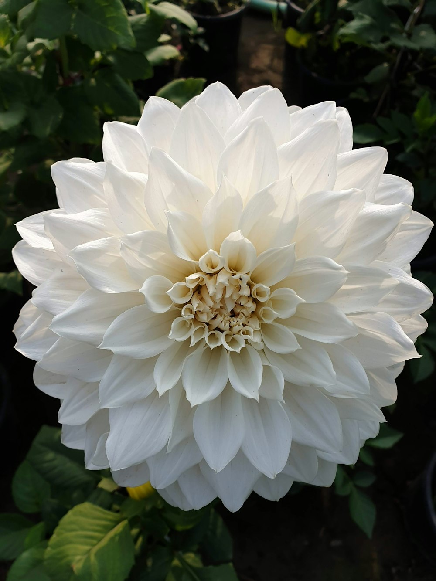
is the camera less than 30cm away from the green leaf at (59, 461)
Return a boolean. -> False
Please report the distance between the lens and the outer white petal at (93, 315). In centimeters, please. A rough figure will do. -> 37
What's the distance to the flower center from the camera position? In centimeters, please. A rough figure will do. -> 39
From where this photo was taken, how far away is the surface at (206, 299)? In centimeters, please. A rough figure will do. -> 38
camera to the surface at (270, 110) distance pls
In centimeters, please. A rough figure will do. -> 38
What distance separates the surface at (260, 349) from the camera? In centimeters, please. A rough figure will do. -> 39
